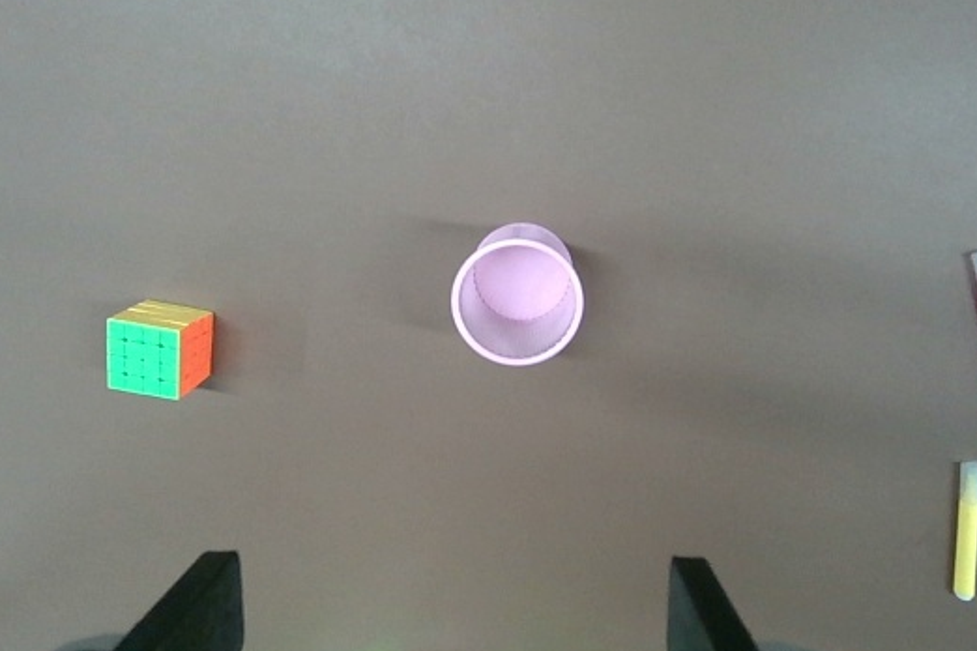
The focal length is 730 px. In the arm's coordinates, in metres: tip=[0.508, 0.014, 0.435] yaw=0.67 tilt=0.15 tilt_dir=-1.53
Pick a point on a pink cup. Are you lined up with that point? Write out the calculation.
Pink cup: pixel (517, 296)
Spot straight below the gripper: (536, 292)
Offset right in the image ≈ -0.015 m
Offset up in the image ≈ -0.003 m
Image right, in the arm's axes = (cos(yaw), sin(yaw)) = (cos(0.67), sin(0.67)) = (0.784, 0.621)
Image up, in the arm's axes = (-sin(yaw), cos(yaw)) = (-0.621, 0.784)
Move = offset right × image right + offset up × image up = -0.015 × (0.784, 0.621) + (-0.003) × (-0.621, 0.784) = (-0.010, -0.012) m
New position = tip + move = (0.508, 0.014) + (-0.010, -0.012) = (0.498, 0.002) m
Length of the move = √((-0.010)² + (-0.012)²) = 0.016 m
Lined up (within 0.02 m)? 0.016 < 0.02, so yes
